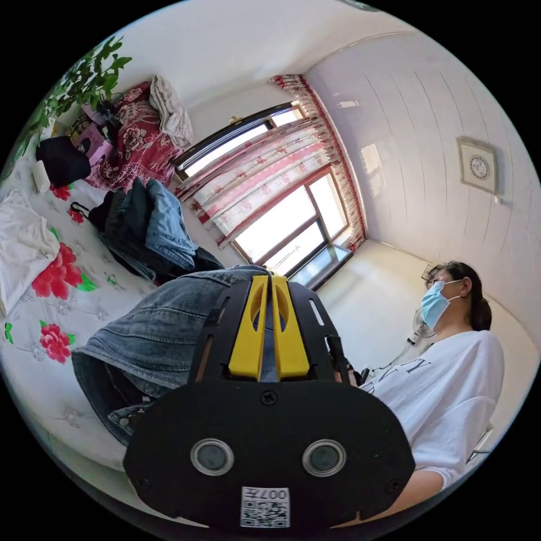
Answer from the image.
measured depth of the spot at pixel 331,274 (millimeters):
3773
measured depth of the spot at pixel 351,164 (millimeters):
2684
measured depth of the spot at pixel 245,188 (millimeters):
2378
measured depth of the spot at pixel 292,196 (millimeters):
2890
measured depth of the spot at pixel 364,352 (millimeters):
2296
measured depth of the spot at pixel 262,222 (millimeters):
2959
